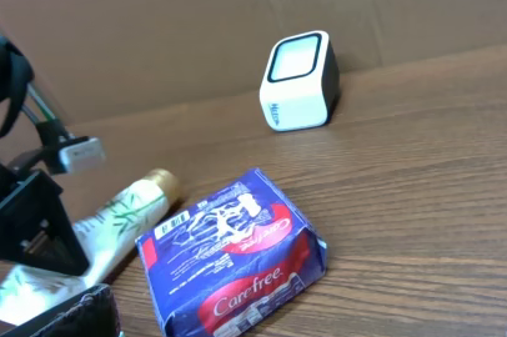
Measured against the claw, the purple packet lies left.
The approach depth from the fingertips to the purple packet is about 16.7 centimetres.
